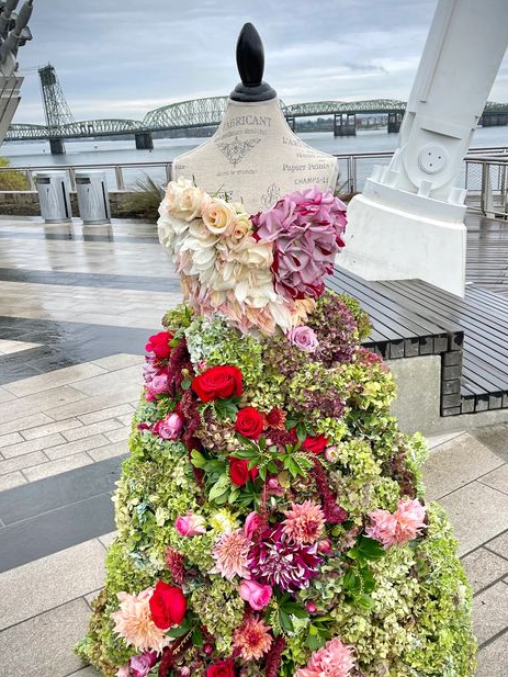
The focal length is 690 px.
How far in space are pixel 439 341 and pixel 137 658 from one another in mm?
2621

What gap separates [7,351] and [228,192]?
502cm

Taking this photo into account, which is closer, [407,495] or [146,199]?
[407,495]

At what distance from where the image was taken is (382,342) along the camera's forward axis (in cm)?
386

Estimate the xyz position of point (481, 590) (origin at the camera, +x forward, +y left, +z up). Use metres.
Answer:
(2.83, -0.97, -1.07)

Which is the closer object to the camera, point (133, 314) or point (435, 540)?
point (435, 540)

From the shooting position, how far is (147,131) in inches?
831

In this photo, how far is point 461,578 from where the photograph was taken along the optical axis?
7.51 ft

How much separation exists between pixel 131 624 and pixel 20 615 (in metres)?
1.13

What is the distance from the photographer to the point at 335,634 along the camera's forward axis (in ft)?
6.59

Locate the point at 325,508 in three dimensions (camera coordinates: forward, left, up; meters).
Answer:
(1.96, -0.21, -0.49)

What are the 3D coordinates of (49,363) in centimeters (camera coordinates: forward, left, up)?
(625, 183, -23)

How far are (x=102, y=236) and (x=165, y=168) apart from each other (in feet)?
10.4

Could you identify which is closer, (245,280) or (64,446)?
(245,280)

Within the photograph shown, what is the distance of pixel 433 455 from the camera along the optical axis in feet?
13.3

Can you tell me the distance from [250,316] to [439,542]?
1.00m

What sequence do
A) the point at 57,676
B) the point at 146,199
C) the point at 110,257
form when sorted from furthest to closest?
the point at 146,199
the point at 110,257
the point at 57,676

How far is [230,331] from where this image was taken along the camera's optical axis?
81.9 inches

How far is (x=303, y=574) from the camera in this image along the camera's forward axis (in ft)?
6.25

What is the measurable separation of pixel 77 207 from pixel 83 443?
1445cm

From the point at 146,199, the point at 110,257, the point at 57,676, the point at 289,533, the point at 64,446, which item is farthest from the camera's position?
the point at 146,199

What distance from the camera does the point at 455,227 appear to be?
5929 millimetres

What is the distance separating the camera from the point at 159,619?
1941 millimetres
